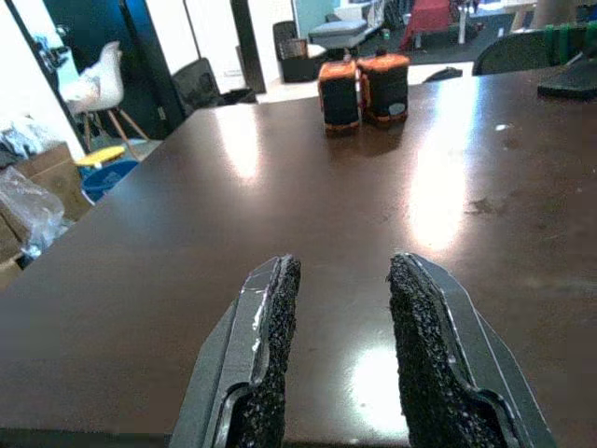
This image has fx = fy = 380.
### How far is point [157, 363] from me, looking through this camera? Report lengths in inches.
Approximately 10.1 in

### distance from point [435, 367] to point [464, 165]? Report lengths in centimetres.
Approximately 37.7 cm

